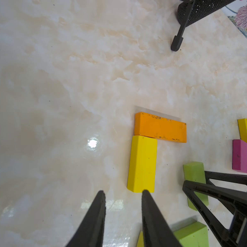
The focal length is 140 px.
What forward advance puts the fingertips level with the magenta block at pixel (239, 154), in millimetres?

159 mm.

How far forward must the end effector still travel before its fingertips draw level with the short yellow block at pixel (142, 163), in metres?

0.061 m.

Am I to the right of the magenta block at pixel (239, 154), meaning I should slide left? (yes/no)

No.

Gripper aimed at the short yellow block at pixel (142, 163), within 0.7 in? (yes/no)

No.

